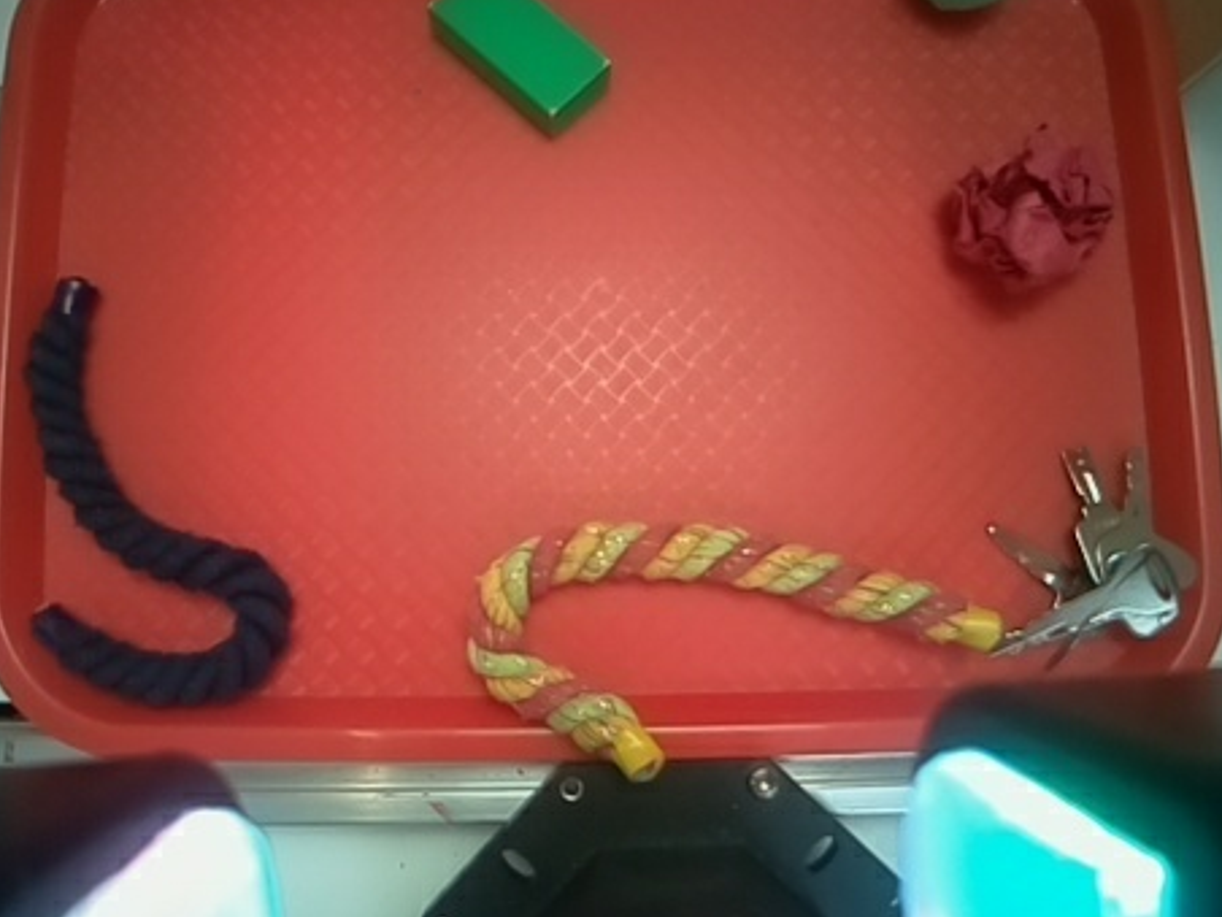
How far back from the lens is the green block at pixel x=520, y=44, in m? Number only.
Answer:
0.300
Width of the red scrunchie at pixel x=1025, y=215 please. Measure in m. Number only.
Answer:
0.057
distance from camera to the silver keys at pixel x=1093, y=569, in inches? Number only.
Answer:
11.5
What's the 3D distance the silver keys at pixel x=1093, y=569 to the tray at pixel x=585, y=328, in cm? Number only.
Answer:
18.8
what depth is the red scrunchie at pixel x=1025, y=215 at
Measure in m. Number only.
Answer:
0.285
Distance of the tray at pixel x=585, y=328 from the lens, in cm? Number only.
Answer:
30.1
